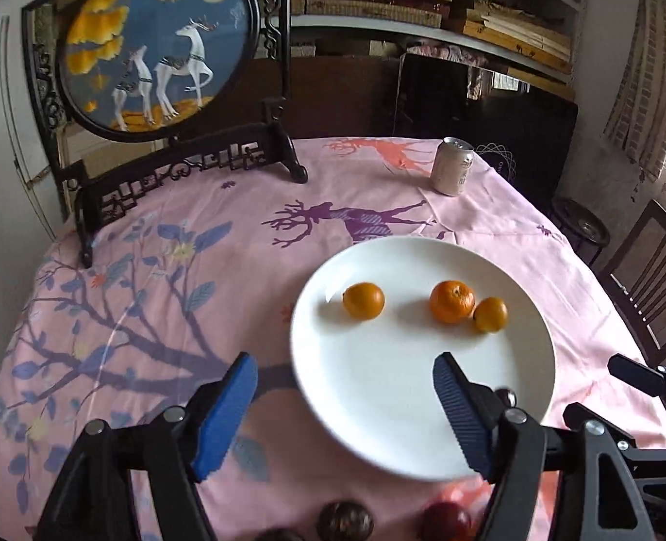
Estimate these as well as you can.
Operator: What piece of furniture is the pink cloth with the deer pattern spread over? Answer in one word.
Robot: Table
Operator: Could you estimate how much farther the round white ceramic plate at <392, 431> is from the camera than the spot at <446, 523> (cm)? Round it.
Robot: 7 cm
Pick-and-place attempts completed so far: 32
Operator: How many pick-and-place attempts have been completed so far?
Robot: 32 attempts
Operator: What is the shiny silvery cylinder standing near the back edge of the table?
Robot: It is a drink can.
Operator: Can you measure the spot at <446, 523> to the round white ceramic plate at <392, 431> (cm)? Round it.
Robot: 9 cm
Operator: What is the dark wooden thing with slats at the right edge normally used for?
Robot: Sitting on
